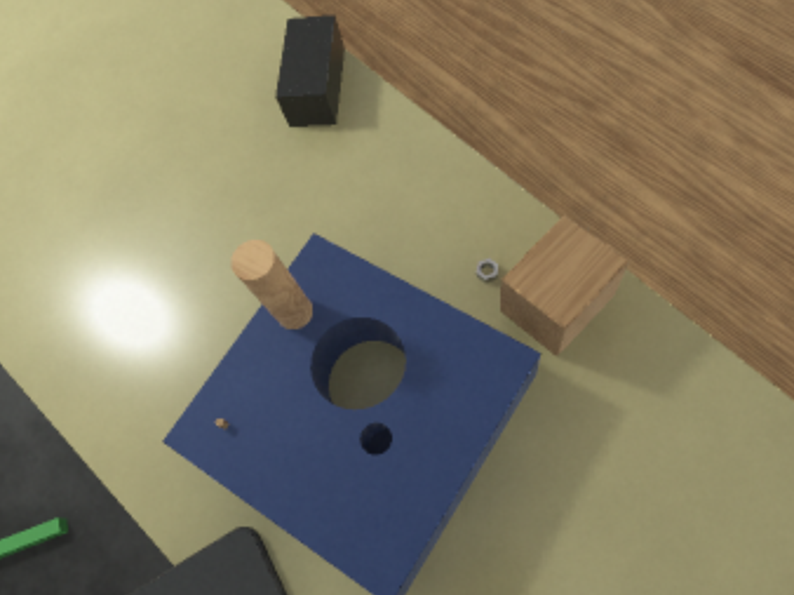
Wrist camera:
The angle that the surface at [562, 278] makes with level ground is 0 deg.
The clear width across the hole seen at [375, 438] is 1.7 centimeters.
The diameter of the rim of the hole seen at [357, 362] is 5.4 centimeters.
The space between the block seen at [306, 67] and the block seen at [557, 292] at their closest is 18.5 centimeters.
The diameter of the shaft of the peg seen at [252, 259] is 2.2 centimeters.
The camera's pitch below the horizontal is 64 deg.
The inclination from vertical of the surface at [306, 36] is 90 deg.
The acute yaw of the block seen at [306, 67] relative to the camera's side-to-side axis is 86 deg.
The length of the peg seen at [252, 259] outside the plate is 6.5 centimeters.
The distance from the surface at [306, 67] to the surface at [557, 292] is 24.3 centimeters.
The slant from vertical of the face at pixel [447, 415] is 90 deg.
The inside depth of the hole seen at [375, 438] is 2.3 centimeters.
